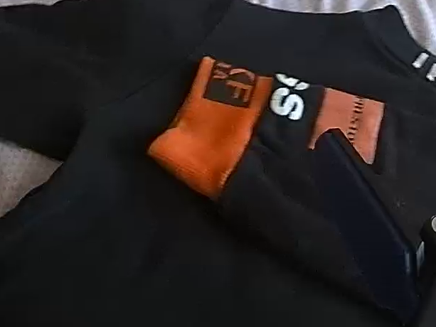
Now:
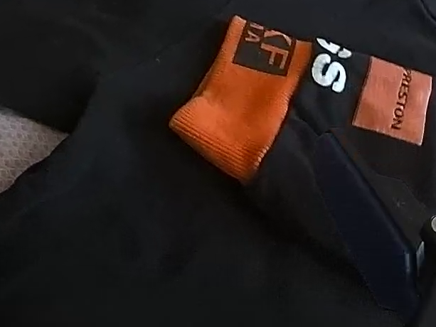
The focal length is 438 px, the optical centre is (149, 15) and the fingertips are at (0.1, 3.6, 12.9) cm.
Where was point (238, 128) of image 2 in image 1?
[207, 154]
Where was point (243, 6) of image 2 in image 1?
[213, 47]
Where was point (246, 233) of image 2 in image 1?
[217, 243]
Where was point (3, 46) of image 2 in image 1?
[4, 87]
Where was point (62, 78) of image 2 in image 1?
[57, 114]
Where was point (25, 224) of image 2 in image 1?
[26, 240]
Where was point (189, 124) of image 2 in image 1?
[164, 151]
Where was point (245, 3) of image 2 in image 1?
[214, 44]
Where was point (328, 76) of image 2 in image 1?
[285, 107]
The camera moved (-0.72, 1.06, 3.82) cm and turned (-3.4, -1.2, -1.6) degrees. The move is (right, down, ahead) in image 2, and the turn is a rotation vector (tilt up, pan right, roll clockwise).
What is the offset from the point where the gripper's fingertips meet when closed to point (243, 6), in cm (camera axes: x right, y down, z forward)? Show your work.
Match in image 1: (213, 47)
Lens distortion: too large to triangulate
Estimated depth ≈ 26.0 cm
Right of the camera = (x − centre x) × depth ÷ focal length = (243 − 149) × 26.0 ÷ 438 = 5.6 cm
Down from the camera = (y − centre y) × depth ÷ focal length = (6 − 15) × 26.0 ÷ 438 = -0.5 cm
From the fingertips = (right, down, depth) − fingertips = (5.6, -0.5, 26.0) − (0.1, 3.6, 12.9) = (5.5, -4.1, 13.1) cm
Between the fingers? no
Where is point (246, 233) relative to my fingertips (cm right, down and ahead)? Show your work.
Match in image 1: (217, 243)
Lens distortion: too large to triangulate
Estimated depth ≈ 17.3 cm
Right of the camera ≈ 4.3 cm
Down from the camera ≈ 9.6 cm
From the fingertips = (right, down, depth) − fingertips = (4.3, 9.6, 17.3) − (0.1, 3.6, 12.9) = (4.2, 6.0, 4.4) cm
Between the fingers? no
